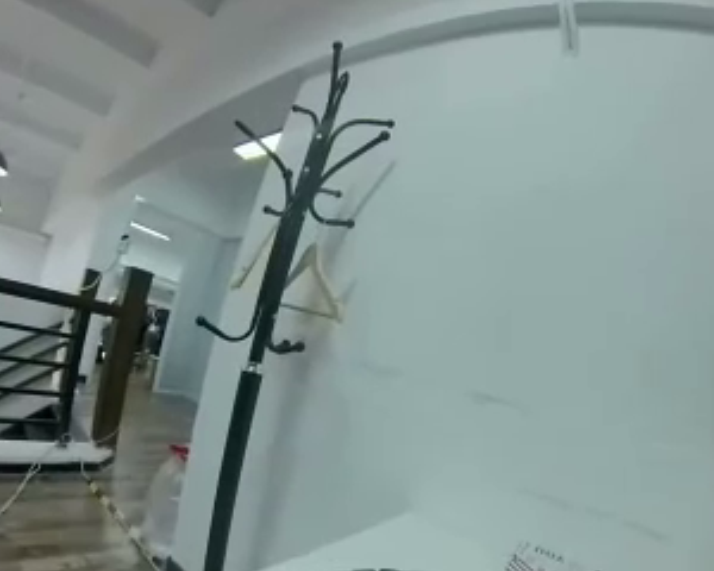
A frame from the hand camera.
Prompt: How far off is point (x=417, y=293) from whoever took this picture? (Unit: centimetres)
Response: Estimated at 85.5 cm.

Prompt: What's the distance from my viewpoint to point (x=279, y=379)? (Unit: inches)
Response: The depth is 40.0 in.

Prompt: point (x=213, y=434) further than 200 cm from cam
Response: no

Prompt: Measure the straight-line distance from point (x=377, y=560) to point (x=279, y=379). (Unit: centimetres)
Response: They're about 64.7 cm apart.

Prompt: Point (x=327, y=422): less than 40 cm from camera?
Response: no

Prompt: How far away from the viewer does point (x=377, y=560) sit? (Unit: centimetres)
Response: Approximately 43.9 cm.

